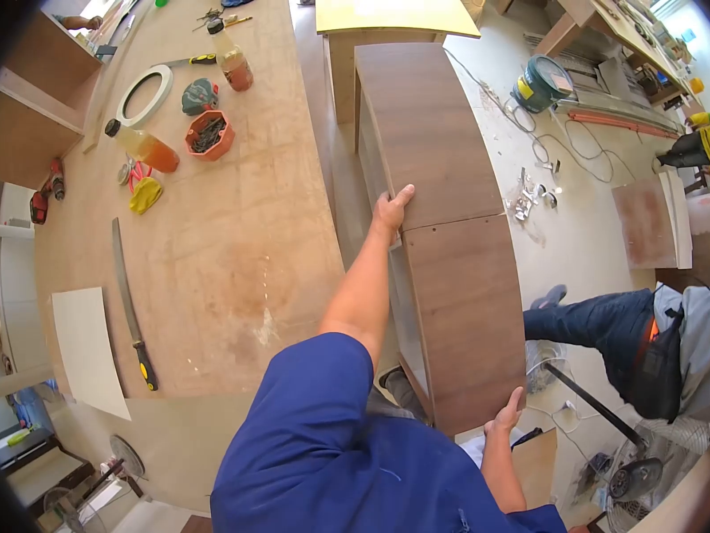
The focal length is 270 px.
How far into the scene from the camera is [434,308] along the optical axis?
533mm

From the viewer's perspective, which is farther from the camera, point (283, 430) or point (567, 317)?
point (567, 317)

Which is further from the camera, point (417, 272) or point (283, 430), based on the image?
point (417, 272)

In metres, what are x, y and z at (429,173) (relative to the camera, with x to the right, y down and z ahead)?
(0.151, -0.191, 0.527)

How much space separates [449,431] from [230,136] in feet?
2.59

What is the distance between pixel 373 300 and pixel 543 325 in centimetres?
76.4

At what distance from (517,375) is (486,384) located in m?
0.10

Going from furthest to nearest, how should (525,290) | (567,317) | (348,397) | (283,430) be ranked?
(525,290)
(567,317)
(348,397)
(283,430)

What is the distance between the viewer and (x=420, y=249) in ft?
1.75

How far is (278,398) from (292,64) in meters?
0.64

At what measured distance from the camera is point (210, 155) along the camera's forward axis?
45.0cm

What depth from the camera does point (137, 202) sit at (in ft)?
1.51

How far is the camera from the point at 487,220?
532 millimetres

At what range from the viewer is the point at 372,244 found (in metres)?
0.47

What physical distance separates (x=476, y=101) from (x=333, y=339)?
5.273 feet

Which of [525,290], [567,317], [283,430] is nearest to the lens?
[283,430]

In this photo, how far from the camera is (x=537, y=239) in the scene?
1228mm

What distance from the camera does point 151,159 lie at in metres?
0.39

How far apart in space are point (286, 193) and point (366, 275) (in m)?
0.22

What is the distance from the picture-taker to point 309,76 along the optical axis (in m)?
1.24

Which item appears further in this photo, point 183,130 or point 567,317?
point 567,317

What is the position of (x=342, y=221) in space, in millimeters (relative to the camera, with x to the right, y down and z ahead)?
(-61, -213, 1303)

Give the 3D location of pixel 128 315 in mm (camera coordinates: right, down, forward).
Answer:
(-523, 109, 459)
